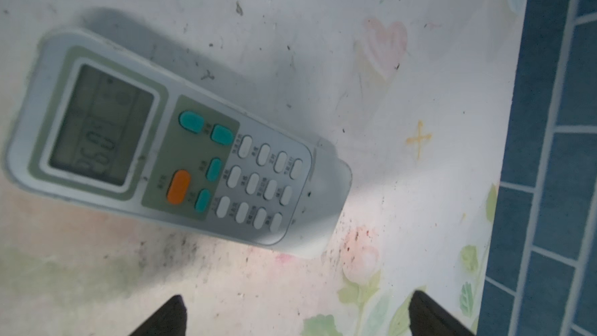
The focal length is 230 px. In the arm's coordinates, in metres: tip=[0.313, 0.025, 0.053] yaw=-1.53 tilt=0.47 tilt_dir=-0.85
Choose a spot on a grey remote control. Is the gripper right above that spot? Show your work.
Grey remote control: pixel (176, 159)
Spot straight below the gripper: (265, 254)
Error right in the image ≈ -0.041 m
Error up in the image ≈ 0.056 m
Image right, in the arm's axes = (cos(yaw), sin(yaw)) = (cos(-1.53), sin(-1.53)) = (0.041, -0.999)
Image up, in the arm's axes = (-sin(yaw), cos(yaw)) = (0.999, 0.041)
Move = error right · image right + error up · image up = -0.041 · (0.041, -0.999) + 0.056 · (0.999, 0.041) = (0.054, 0.043) m
Target = tip + move = (0.313, 0.025) + (0.054, 0.043) = (0.367, 0.068) m
Distance to move = √(0.054² + 0.043²) = 0.069 m
Lined up (within 0.02 m)? 0.069 ≥ 0.02, so no
